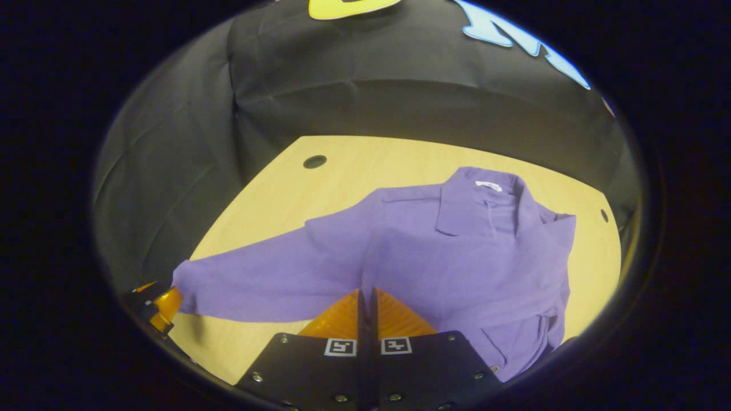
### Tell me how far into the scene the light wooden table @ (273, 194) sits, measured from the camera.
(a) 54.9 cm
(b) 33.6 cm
(b)

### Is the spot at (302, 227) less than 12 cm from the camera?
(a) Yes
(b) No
(b)

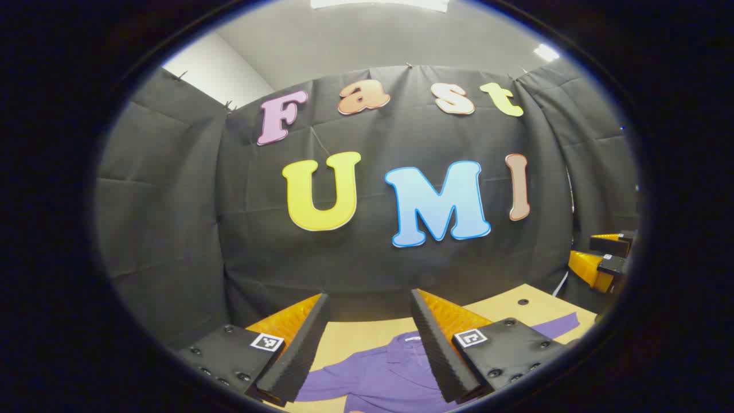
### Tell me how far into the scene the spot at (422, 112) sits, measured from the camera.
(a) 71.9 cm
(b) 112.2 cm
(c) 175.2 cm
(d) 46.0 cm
(a)

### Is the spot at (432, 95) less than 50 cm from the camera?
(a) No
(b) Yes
(a)

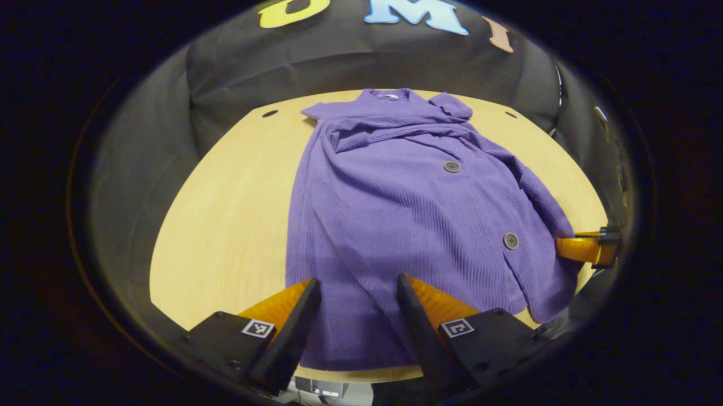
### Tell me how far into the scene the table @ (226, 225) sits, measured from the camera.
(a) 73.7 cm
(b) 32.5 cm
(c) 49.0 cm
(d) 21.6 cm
(d)

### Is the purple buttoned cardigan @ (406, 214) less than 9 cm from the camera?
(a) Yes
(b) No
(b)

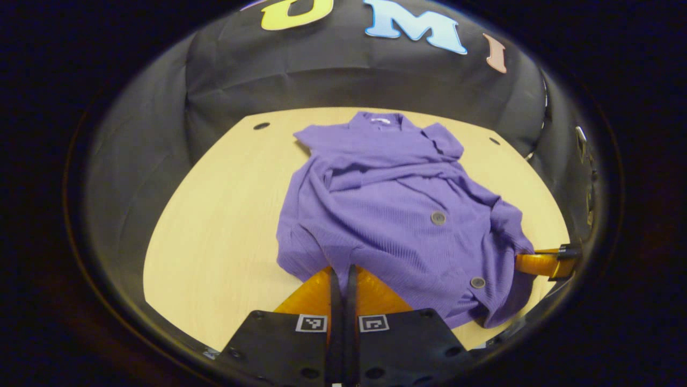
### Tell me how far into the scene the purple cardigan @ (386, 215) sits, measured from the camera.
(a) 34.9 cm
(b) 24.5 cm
(b)

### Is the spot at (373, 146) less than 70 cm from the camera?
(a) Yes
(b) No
(a)

